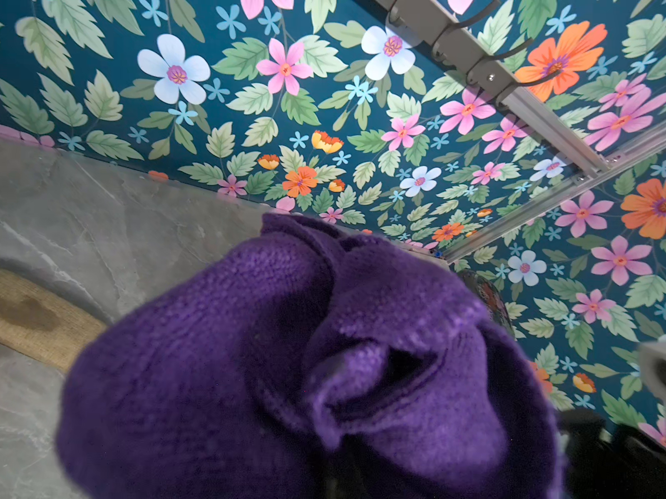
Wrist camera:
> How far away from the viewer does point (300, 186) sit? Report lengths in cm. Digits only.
58.2
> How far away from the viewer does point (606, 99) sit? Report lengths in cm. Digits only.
53.4
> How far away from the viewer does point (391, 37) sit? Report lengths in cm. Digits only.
38.4
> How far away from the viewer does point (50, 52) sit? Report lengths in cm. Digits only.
31.8
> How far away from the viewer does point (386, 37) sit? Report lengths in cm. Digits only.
38.2
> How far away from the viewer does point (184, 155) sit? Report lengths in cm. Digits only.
47.0
